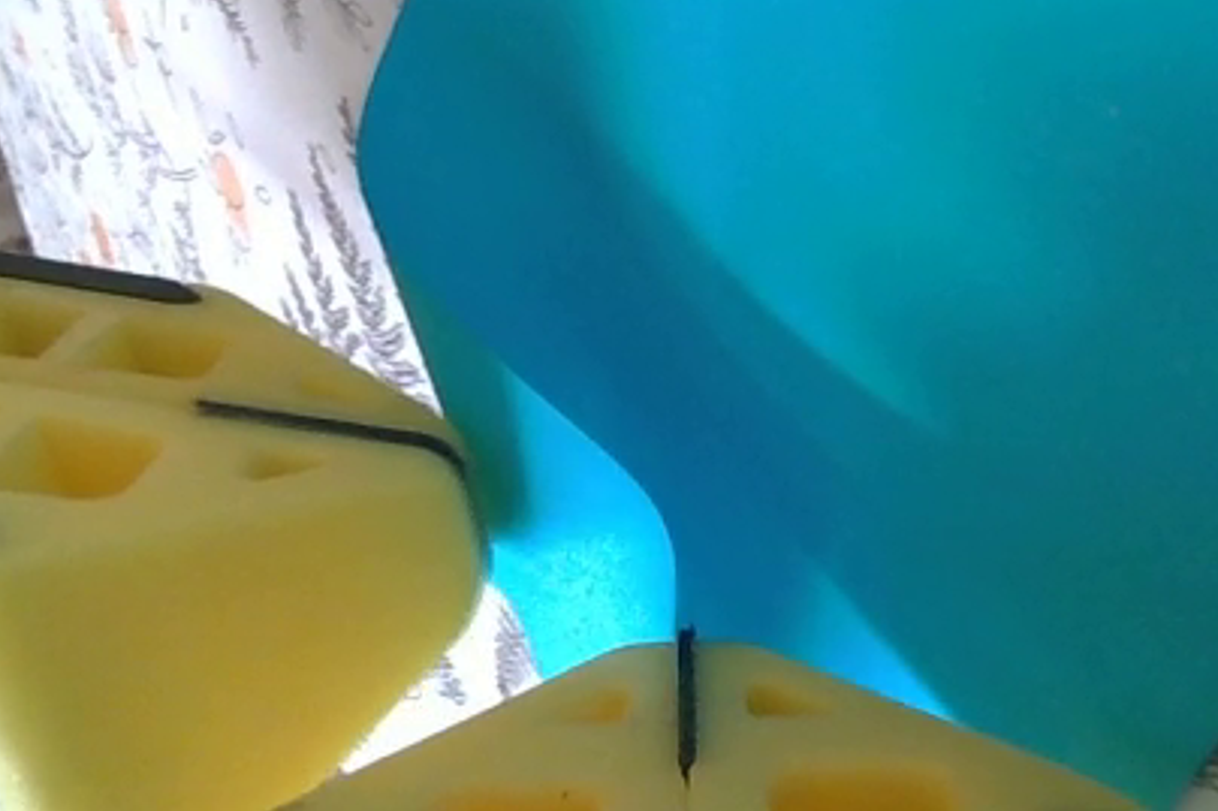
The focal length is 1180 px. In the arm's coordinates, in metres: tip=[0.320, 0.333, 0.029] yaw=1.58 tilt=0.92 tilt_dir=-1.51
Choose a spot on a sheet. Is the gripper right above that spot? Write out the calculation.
Sheet: pixel (1026, 70)
Spot straight below the gripper: (827, 609)
Error right in the image ≈ 0.012 m
Error up in the image ≈ 0.052 m
Image right, in the arm's axes = (cos(yaw), sin(yaw)) = (cos(1.58), sin(1.58)) = (-0.009, 1.000)
Image up, in the arm's axes = (-sin(yaw), cos(yaw)) = (-1.000, -0.009)
Move = error right × image right + error up × image up = 0.012 × (-0.009, 1.000) + 0.052 × (-1.000, -0.009) = (-0.052, 0.012) m
Target = tip + move = (0.320, 0.333) + (-0.052, 0.012) = (0.268, 0.345) m
Distance to move = √((-0.052)² + 0.012²) = 0.053 m
Lined up (within 0.02 m)? 0.053 ≥ 0.02, so no
